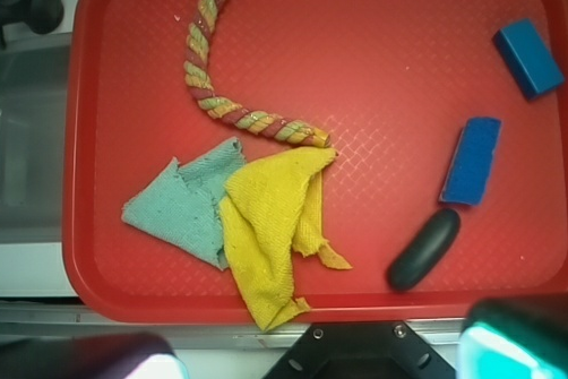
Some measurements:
Would a 0.06m slot accommodate the block widthwise?
[A] No [B] Yes
[B]
Guess how far the tray is from the lens.
[A] 0.745m [B] 0.456m [C] 0.279m [D] 0.171m
[C]
